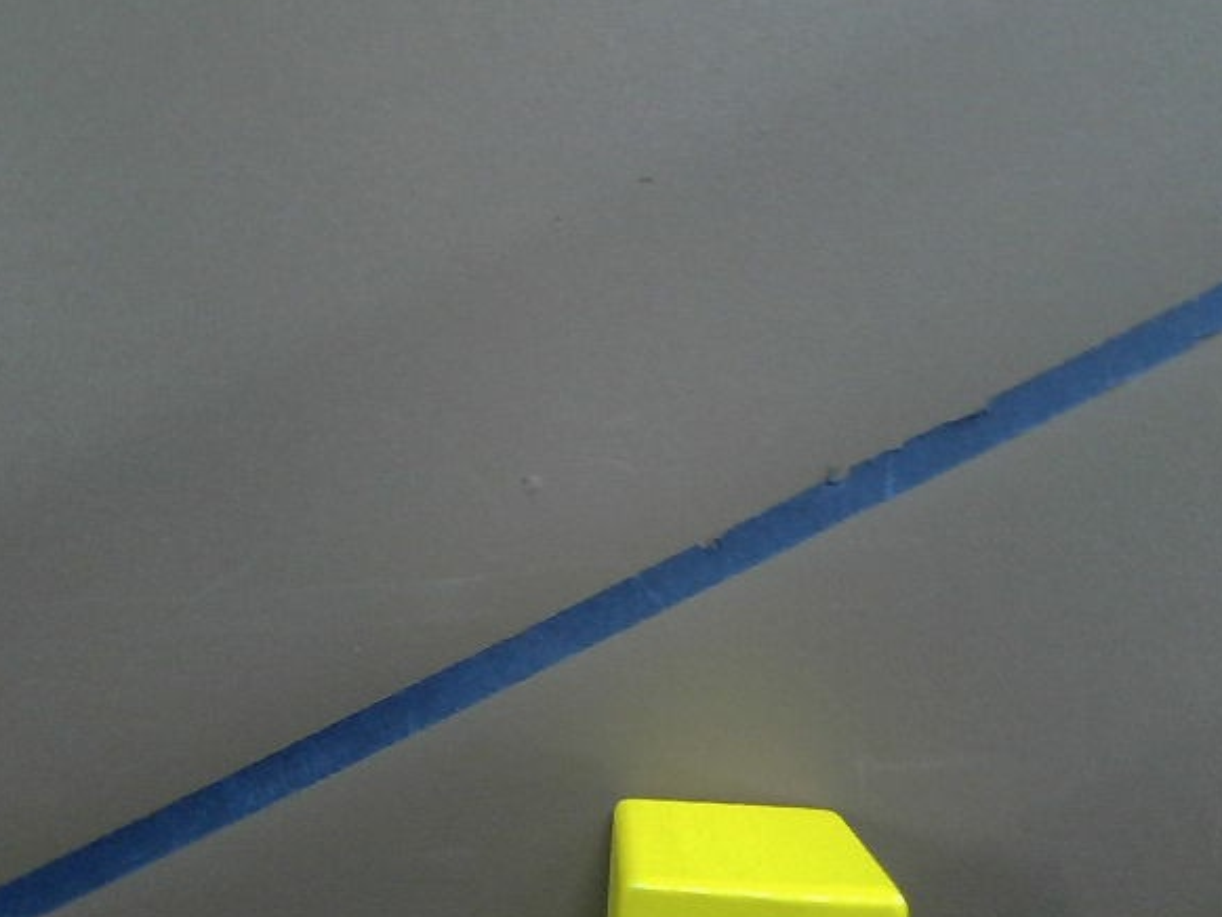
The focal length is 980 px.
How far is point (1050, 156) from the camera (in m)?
0.214
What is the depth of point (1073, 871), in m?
0.213
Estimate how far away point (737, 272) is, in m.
0.214
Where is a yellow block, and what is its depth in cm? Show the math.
Pixel: (730, 899)
Opposite edges: (610, 895), (901, 895)
Size in pixels = 901 − 610 = 291 px
Actual size ≈ 4.9 cm
Distance = focal length × actual size / size in pixels = 980 × 4.9 / 291 = 16.5 cm
